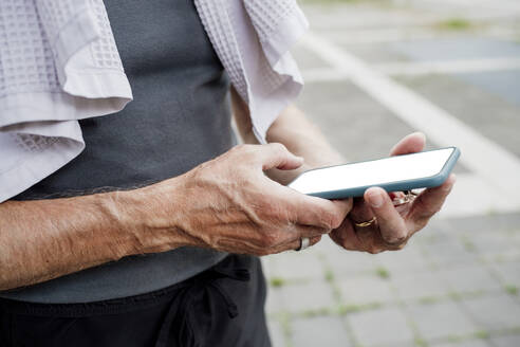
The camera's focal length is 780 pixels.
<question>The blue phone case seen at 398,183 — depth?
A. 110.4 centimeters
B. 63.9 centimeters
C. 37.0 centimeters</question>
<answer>B.</answer>
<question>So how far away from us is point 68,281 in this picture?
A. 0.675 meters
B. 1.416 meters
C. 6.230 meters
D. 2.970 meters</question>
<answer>A.</answer>
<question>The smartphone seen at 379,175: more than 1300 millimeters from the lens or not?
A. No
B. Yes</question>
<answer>A.</answer>
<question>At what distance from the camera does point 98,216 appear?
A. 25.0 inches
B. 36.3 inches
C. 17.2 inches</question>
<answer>A.</answer>
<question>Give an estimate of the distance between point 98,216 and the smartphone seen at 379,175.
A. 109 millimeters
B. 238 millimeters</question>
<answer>B.</answer>
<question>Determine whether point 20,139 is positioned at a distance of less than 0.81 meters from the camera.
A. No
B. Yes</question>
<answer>B.</answer>
